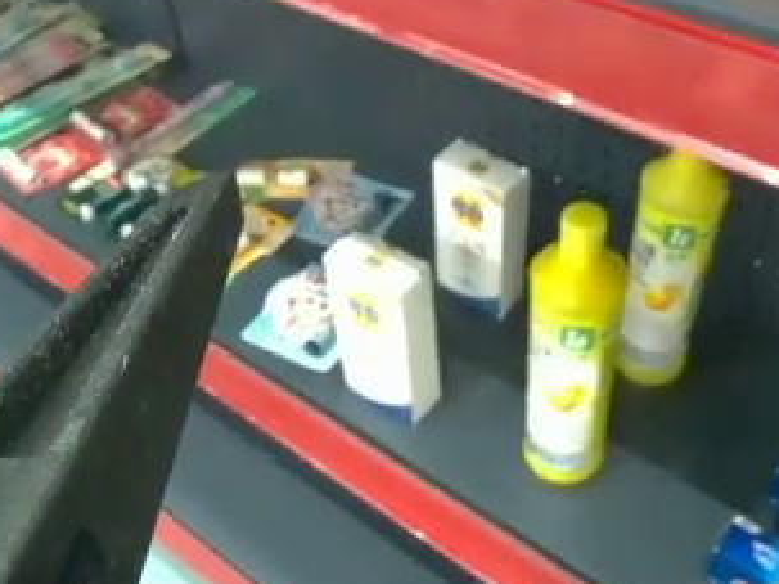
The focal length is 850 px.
<question>If the photo were rotated 360 degrees, which side would the yellow bottle at (579, 271) end up on, right or left?</question>
<answer>right</answer>
<question>Dragging the yellow bottle at (579, 271) to the left in the image: toward the centre or away from the centre?</question>
<answer>toward the centre</answer>
